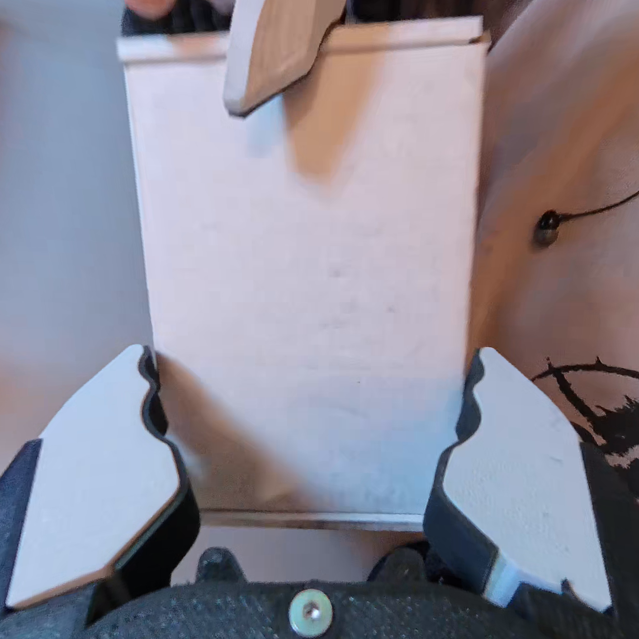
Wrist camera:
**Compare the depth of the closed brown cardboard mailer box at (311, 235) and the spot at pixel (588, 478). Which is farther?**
The closed brown cardboard mailer box at (311, 235).

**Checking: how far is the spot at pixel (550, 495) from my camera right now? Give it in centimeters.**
6.8 centimeters.

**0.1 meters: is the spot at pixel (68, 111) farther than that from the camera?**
Yes.

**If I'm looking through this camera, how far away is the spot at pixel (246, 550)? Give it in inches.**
8.2 inches.

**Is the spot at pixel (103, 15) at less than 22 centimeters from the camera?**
No.

